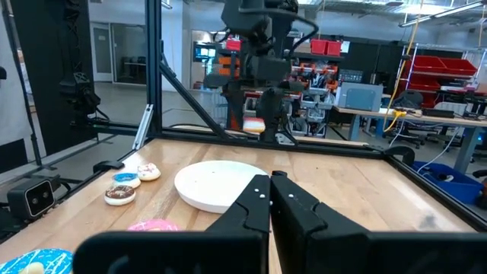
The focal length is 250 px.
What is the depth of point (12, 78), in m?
2.007
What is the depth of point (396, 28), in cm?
451.5
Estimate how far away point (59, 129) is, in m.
2.451
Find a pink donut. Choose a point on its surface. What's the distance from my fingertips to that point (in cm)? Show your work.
Where the fingertips would meet: pixel (269, 180), depth ≈ 10.9 cm
Pink donut: pixel (157, 224), depth ≈ 33.7 cm
Forward = object depth − fingertip depth = 33.7 − 10.9 = 22.8 cm
Right of the fingertips ≈ -13.1 cm
Down from the fingertips ≈ 10.0 cm
Distance = √(forward² + right² + down²) = √(22.8² + (-13.1)² + 10.0²) = 28.1 cm
